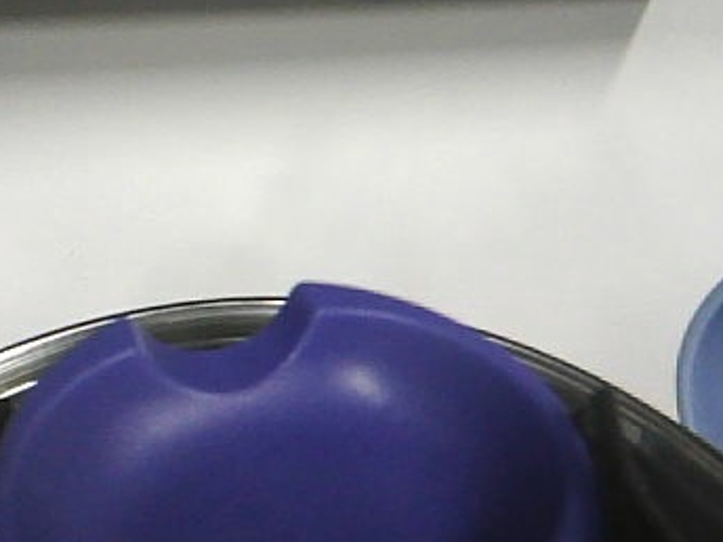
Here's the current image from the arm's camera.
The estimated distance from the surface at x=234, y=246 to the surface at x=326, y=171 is 5.1cm.
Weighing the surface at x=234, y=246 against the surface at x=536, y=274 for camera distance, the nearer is the surface at x=234, y=246.
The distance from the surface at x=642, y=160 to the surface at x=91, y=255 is 27.6cm.
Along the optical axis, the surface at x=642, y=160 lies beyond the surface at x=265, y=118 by 10.7cm.
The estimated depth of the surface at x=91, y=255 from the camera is 39.5cm.
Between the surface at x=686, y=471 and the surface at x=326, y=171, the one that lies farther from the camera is the surface at x=326, y=171.
